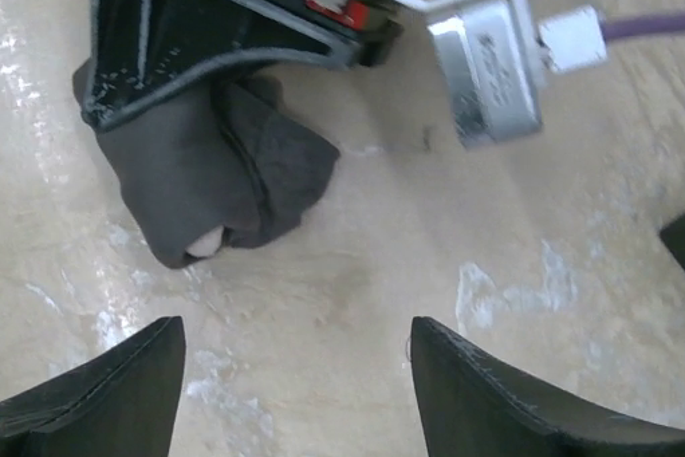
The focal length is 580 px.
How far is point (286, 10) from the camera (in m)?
0.185
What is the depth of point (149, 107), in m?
0.226
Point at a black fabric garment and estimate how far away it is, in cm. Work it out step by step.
Location: (221, 165)
Edges: (133, 212), (306, 128)
Size in pixels = √((306 − 133)² + (212 − 128)²) = 192 px
True size ≈ 8.3 cm
Depth = focal length × true size ÷ size in pixels = 580 × 8.3 ÷ 192 = 25.1 cm
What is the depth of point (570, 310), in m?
0.268
